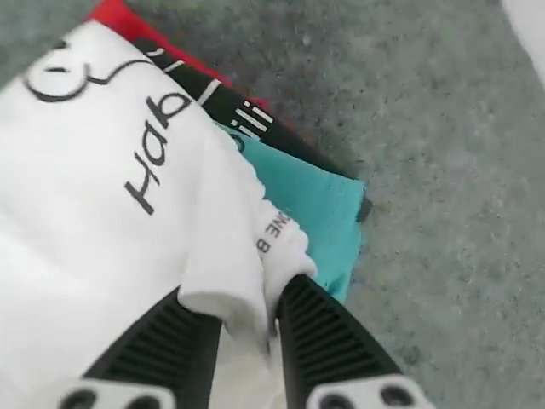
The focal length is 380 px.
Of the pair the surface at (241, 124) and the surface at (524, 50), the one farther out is the surface at (524, 50).
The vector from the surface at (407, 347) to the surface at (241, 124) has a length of 18 cm.
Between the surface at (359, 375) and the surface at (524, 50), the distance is 31 cm.
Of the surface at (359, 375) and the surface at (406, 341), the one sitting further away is the surface at (406, 341).
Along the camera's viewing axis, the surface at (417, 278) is 27 cm out.
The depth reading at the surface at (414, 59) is 28 cm.
